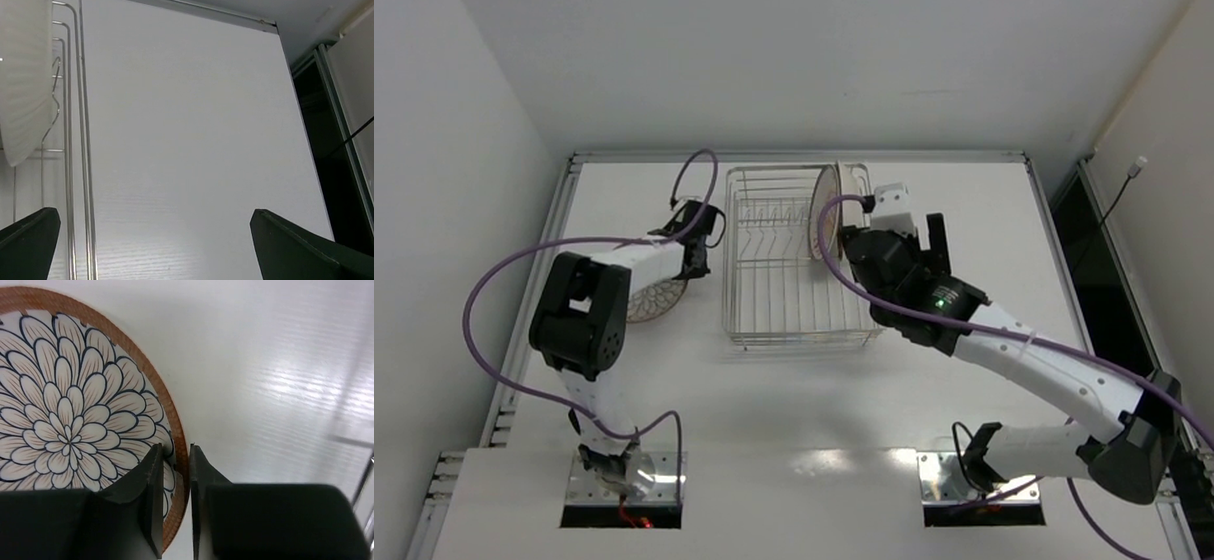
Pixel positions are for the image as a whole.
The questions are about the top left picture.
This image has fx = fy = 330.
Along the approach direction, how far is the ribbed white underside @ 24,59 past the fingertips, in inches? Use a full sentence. Measured along the approach axis, the fingertips are short of the ribbed white underside @ 24,59 by 5.8in.
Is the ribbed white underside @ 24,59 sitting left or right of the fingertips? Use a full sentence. The lateral correction needed for the ribbed white underside @ 24,59 is to the left.
